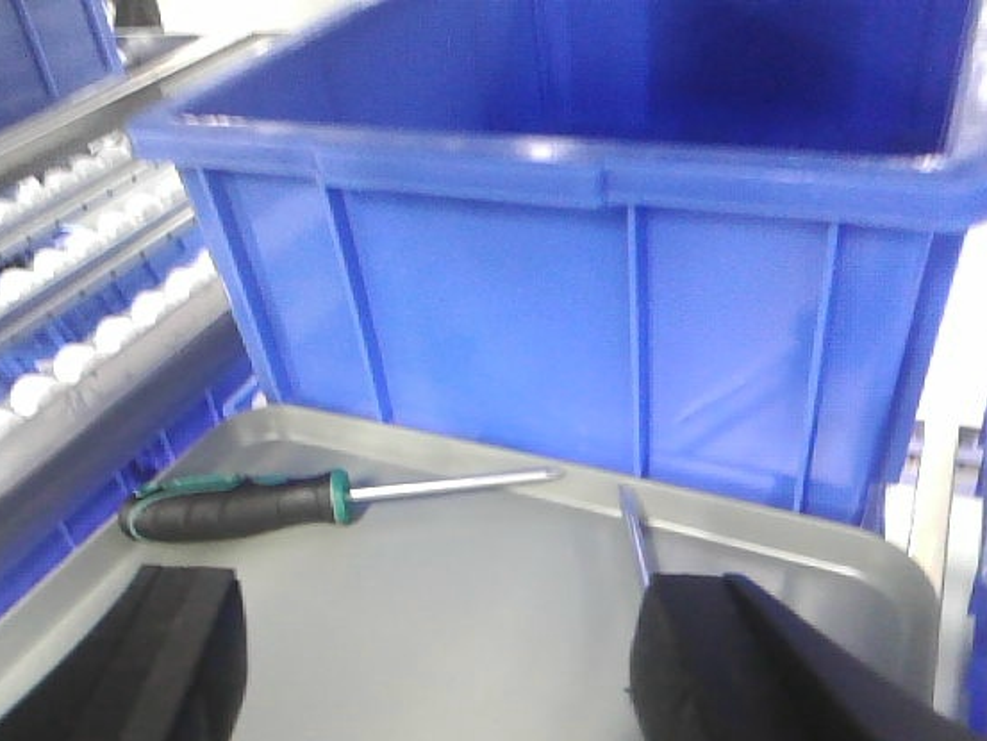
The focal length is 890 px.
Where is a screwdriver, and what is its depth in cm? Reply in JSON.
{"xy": [209, 507], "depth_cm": 40.4}
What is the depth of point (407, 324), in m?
0.41
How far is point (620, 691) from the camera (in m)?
0.32
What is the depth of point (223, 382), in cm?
57.6
